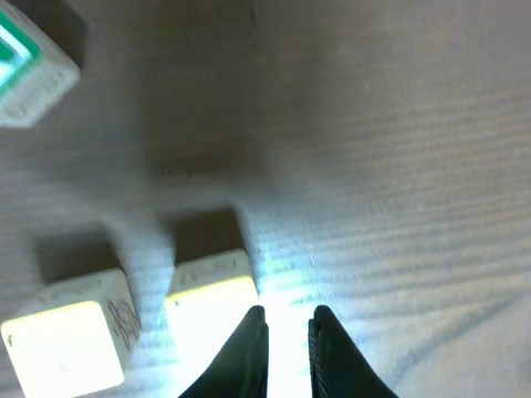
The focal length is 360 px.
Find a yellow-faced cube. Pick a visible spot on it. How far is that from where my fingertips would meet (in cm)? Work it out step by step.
Where the fingertips would meet: pixel (282, 326), depth ≈ 9.5 cm
Yellow-faced cube: pixel (212, 294), depth ≈ 11.9 cm
Ahead = object depth - fingertip depth = 11.9 - 9.5 = 2.4 cm
Right of the fingertips ≈ -2.3 cm
Down from the fingertips ≈ -0.2 cm
Straight-line distance = sqrt(ahead^2 + right^2 + down^2) = sqrt(2.4^2 + (-2.3)^2 + (-0.2)^2) = 3.3 cm
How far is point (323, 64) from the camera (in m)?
0.144
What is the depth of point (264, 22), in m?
0.137
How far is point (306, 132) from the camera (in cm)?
14.7
